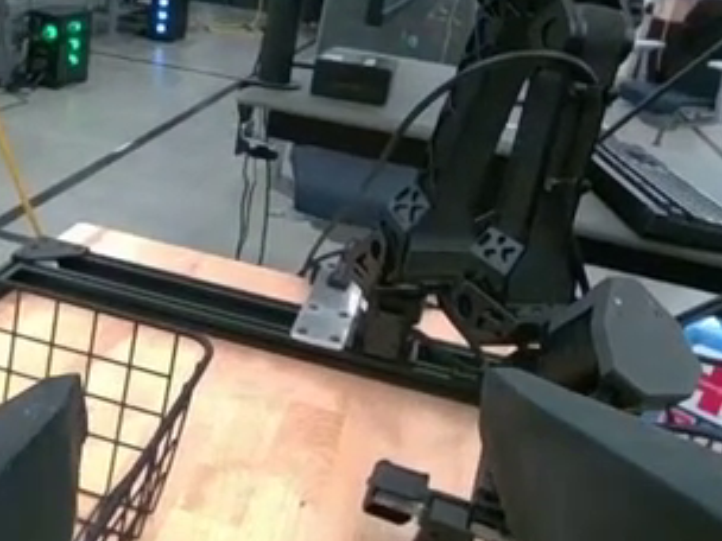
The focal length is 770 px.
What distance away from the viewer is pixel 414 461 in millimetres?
623

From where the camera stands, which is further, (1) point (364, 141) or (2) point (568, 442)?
(1) point (364, 141)

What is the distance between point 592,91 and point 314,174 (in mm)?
1701

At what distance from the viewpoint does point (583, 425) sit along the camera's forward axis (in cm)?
9.0

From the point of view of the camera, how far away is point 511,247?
539mm

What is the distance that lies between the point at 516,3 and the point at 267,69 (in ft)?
2.167

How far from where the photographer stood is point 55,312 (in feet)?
2.224

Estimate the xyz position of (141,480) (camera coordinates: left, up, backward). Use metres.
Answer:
(0.150, -0.144, -0.509)

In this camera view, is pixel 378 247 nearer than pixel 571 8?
No

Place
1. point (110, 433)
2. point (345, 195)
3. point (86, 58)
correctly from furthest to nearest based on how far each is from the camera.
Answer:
point (86, 58)
point (345, 195)
point (110, 433)

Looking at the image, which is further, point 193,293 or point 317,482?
point 193,293

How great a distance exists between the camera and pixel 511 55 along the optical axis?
0.543m

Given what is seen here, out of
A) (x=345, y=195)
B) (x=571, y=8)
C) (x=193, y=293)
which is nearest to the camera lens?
(x=571, y=8)

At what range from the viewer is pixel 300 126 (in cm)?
109.6

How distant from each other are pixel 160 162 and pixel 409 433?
3.316 metres

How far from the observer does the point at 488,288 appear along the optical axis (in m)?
0.547

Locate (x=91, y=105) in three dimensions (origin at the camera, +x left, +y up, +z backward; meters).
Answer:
(1.653, 1.020, -4.523)

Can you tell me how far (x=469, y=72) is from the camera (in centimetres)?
56.8

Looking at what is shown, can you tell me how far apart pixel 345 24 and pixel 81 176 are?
2.402 m

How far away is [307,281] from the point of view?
34.37 inches

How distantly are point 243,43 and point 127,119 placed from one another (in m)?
2.069

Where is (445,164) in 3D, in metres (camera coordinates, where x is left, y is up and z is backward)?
(-0.061, 0.081, -0.609)

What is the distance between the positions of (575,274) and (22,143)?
3.722 metres
